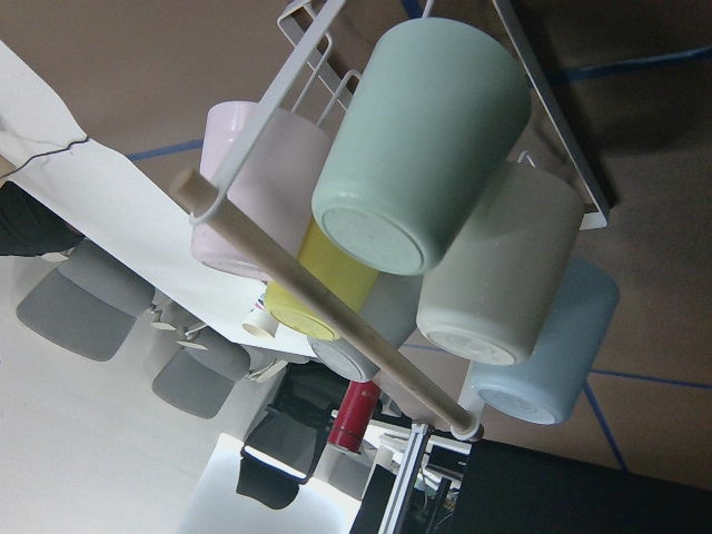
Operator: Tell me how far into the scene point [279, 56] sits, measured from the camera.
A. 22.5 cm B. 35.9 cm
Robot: B
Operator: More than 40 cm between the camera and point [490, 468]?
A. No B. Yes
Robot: B
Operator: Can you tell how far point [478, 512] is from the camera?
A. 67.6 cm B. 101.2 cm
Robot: B
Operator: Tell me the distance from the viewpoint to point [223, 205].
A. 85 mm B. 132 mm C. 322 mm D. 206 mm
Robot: D
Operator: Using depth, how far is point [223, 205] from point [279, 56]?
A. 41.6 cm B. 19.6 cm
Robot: B
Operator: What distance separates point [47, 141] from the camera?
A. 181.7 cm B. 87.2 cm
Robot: B
